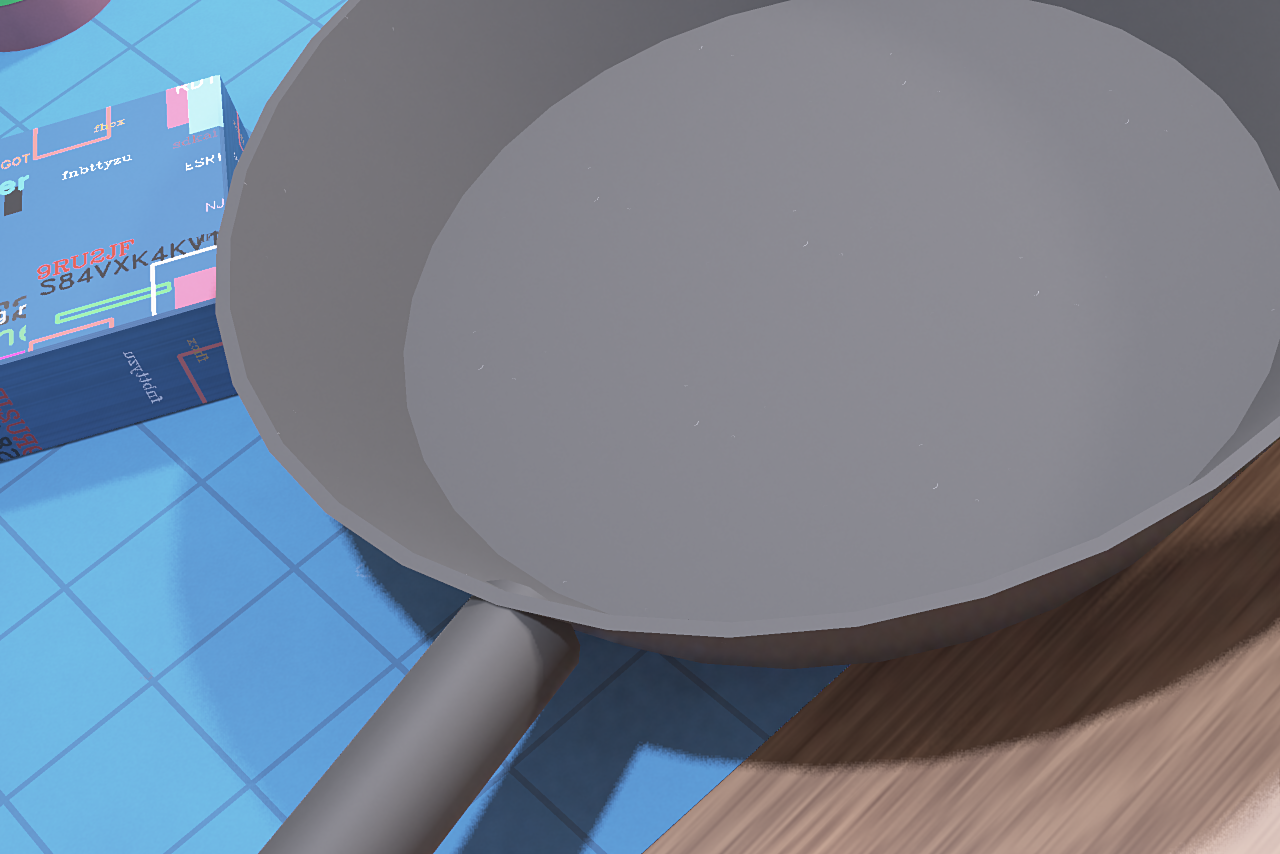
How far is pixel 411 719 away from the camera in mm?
358

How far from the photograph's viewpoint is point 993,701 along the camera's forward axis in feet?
1.296

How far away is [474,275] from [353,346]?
0.038 metres

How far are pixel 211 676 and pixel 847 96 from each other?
19.1cm

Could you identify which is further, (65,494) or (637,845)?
(65,494)

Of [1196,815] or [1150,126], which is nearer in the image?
[1196,815]

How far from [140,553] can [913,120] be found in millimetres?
191

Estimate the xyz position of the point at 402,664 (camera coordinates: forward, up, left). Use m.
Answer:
(0.429, -0.046, 0.046)

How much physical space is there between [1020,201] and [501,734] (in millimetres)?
175

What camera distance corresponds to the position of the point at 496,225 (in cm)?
49.9

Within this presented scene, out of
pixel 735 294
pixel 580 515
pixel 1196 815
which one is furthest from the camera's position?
pixel 735 294

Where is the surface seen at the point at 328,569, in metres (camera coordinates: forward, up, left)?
(0.449, -0.029, 0.063)

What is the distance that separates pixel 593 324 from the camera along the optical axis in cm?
47.2

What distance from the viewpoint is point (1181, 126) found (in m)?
0.472

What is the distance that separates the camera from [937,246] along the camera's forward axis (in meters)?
0.465

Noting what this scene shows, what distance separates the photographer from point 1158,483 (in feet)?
1.354

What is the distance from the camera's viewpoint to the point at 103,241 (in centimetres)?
48.7

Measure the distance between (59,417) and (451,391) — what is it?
88mm

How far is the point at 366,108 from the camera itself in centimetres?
49.4

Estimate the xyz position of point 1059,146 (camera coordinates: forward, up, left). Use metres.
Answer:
(0.476, 0.060, -0.090)

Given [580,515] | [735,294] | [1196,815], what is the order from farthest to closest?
[735,294] > [580,515] > [1196,815]

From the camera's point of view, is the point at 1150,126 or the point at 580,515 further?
the point at 1150,126

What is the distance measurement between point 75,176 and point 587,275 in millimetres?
121
